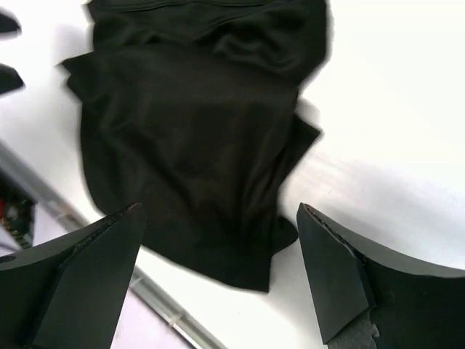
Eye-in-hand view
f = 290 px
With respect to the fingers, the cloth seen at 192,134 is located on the left.
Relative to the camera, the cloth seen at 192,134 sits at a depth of 219 mm.
